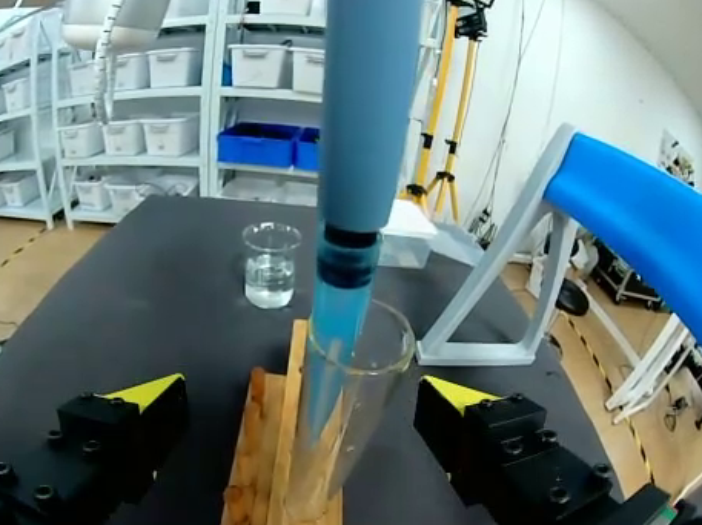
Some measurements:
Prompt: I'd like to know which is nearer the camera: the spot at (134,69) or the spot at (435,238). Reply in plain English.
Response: It looks like the spot at (435,238) is nearer.

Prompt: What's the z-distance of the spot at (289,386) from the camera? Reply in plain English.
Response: Somewhere near 18.7 centimetres.

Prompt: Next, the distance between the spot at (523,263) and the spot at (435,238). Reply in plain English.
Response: The distance is about 240.9 centimetres.

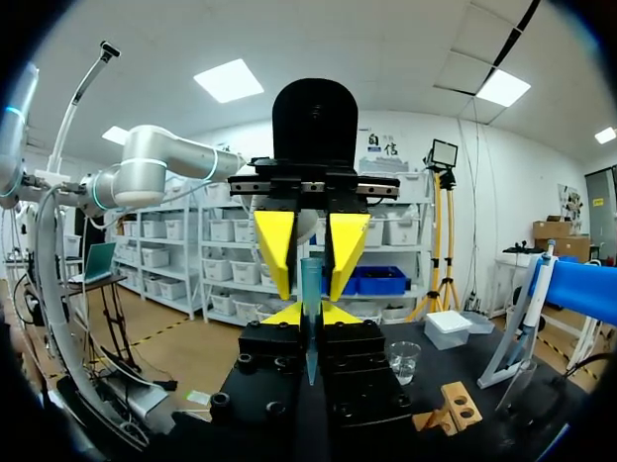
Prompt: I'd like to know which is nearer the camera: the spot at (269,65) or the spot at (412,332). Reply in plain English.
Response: It looks like the spot at (412,332) is nearer.

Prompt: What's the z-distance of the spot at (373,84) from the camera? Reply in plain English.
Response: Somewhere near 176.0 centimetres.

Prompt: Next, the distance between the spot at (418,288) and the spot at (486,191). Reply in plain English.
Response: The distance is about 166.3 centimetres.

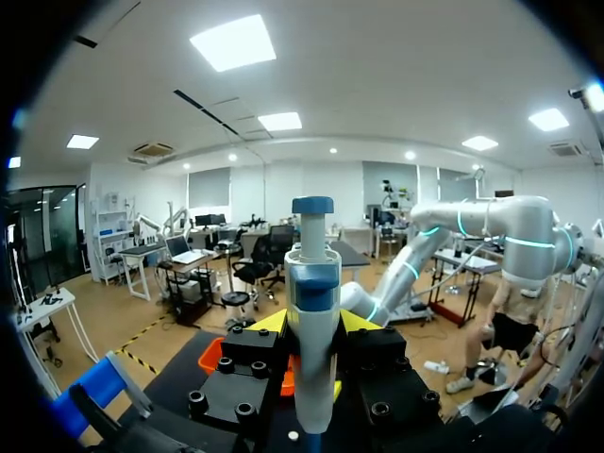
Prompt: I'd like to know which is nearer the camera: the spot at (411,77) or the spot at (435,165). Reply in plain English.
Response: It looks like the spot at (411,77) is nearer.

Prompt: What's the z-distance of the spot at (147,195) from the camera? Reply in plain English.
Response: Somewhere near 384.3 centimetres.

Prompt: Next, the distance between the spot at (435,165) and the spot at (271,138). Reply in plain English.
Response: The distance is about 448.1 centimetres.

